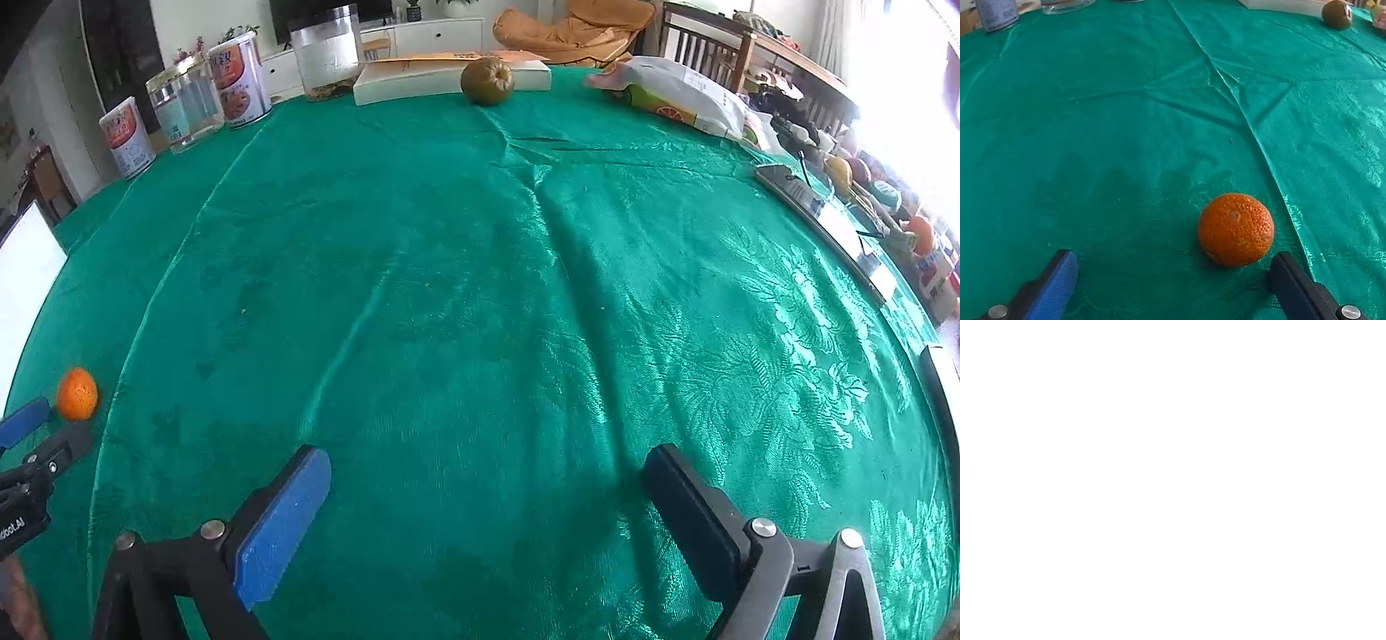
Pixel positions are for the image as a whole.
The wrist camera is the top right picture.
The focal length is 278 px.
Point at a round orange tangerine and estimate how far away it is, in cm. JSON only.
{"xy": [1235, 230], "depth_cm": 10.4}
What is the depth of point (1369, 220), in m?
0.13
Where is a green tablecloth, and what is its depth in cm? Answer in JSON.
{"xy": [1130, 116], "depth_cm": 17.7}
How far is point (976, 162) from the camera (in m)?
0.15
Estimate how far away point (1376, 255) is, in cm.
11.4
